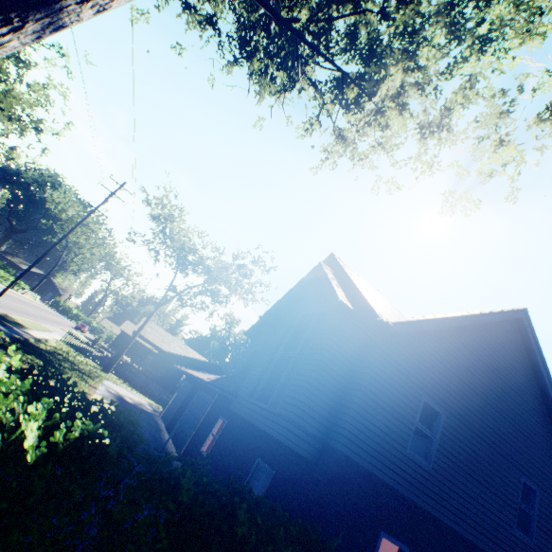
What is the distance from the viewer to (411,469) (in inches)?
325

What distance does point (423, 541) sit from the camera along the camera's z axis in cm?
800

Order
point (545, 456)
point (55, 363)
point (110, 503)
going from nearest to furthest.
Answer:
point (110, 503) < point (545, 456) < point (55, 363)

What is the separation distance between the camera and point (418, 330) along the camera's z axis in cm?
881

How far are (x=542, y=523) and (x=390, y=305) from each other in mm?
9000

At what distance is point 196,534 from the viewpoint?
2829 mm

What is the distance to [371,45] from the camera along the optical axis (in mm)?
9172

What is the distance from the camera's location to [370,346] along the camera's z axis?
29.0 feet

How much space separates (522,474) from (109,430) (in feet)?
43.1

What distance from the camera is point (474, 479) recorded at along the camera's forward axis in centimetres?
920

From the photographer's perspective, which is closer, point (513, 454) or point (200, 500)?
point (200, 500)

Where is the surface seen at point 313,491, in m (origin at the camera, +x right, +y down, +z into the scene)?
(0.88, 4.97, 7.13)

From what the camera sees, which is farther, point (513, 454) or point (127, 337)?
point (127, 337)

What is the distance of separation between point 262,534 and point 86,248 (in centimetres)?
7978

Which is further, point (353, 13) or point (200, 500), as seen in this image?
point (353, 13)

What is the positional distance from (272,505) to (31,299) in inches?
2869

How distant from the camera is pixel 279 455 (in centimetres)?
893

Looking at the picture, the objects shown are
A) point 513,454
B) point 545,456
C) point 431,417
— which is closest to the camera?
point 513,454

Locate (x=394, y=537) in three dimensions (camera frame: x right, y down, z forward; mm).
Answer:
(2921, 6427, 7647)

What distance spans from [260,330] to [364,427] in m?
10.1

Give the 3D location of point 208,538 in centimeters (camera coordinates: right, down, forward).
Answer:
(-62, 242, 287)

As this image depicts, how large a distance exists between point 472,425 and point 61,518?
1099 centimetres

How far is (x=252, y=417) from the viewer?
9226 millimetres
